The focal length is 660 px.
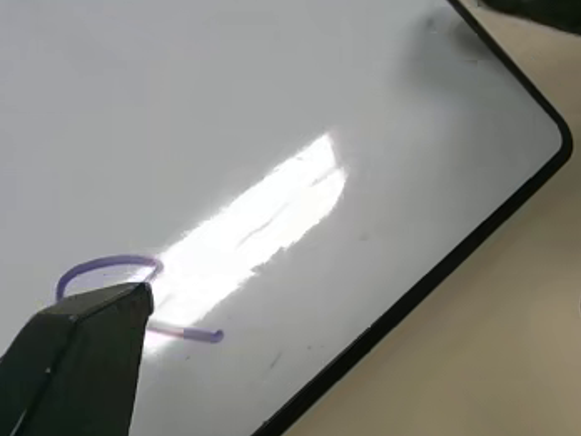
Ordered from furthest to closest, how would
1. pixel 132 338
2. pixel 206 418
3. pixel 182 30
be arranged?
1. pixel 182 30
2. pixel 206 418
3. pixel 132 338

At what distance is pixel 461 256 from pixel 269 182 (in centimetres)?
6.5

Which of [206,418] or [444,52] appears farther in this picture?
[444,52]

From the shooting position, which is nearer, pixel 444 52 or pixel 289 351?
pixel 289 351

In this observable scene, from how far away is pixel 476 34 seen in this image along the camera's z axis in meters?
0.249

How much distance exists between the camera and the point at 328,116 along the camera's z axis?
210 mm

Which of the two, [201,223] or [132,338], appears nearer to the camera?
[132,338]

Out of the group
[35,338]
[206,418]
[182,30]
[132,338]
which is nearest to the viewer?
[35,338]

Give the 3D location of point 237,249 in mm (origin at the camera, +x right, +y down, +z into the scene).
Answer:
(-14, 9, 180)

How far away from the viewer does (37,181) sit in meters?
0.169

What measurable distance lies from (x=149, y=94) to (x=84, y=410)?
130mm

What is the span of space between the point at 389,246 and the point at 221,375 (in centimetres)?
6.5

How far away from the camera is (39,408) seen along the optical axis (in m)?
0.065

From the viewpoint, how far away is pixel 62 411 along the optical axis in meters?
0.069

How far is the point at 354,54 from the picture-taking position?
0.225 metres

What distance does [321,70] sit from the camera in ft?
0.710

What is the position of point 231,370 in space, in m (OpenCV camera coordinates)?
(-0.015, 0.039, 0.166)

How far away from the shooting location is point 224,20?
0.693 feet

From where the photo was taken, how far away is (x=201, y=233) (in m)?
0.179

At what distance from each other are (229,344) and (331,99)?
88 millimetres

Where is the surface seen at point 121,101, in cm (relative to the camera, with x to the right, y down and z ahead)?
(-4.7, -3.2, 18.7)

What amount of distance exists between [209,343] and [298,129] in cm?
7.3
